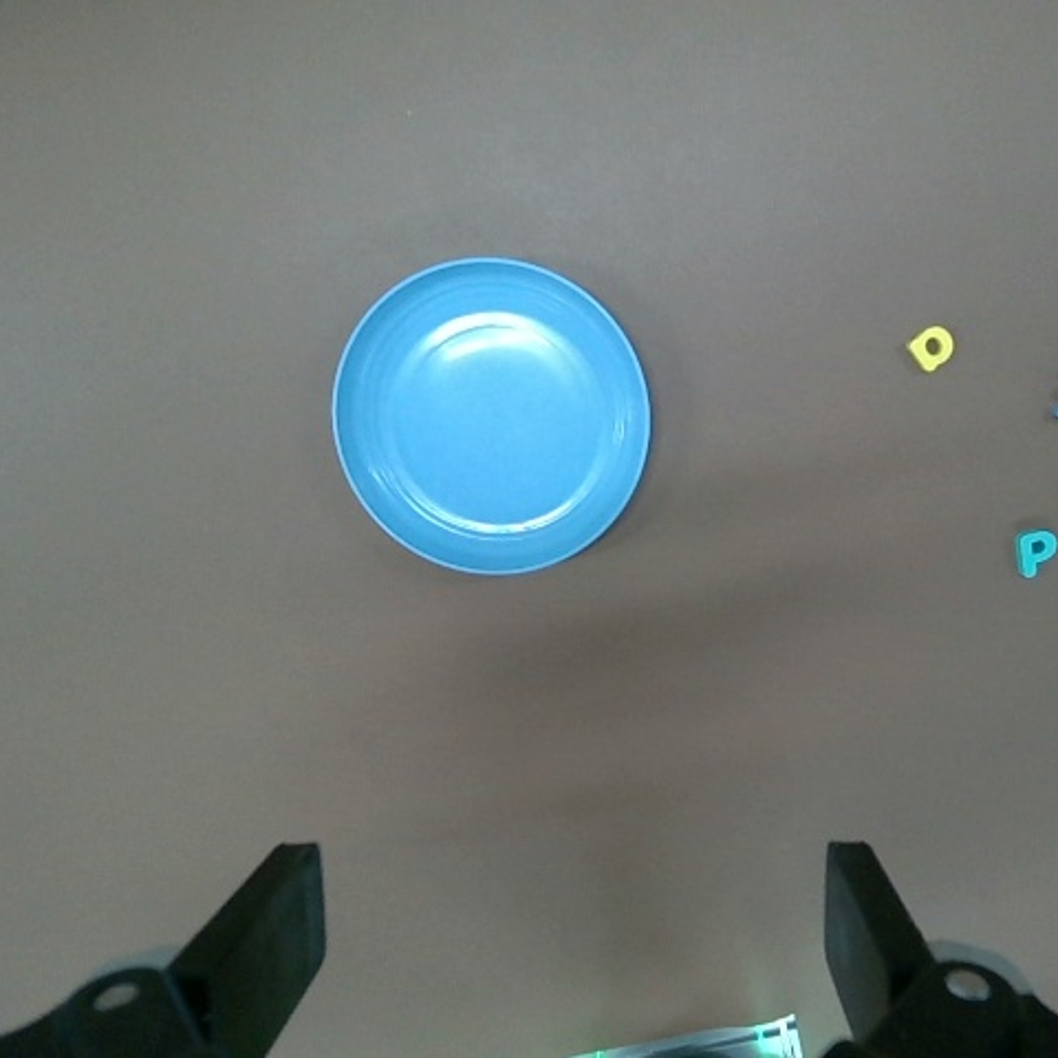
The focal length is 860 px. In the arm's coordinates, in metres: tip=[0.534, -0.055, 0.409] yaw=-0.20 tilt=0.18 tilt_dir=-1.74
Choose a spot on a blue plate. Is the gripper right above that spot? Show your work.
Blue plate: pixel (488, 384)
Where the gripper would land: (610, 467)
Gap right in the image ≈ -0.076 m
Gap up in the image ≈ 0.055 m
Image right, in the arm's axes = (cos(yaw), sin(yaw)) = (cos(-0.20), sin(-0.20)) = (0.980, -0.199)
Image up, in the arm's axes = (-sin(yaw), cos(yaw)) = (0.199, 0.980)
Move = gap right × image right + gap up × image up = -0.076 × (0.980, -0.199) + 0.055 × (0.199, 0.980) = (-0.064, 0.069) m
Goal = tip + move = (0.534, -0.055) + (-0.064, 0.069) = (0.470, 0.014) m
Length of the move = √((-0.064)² + 0.069²) = 0.094 m
Lined up (within 0.02 m)? 0.094 ≥ 0.02, so no
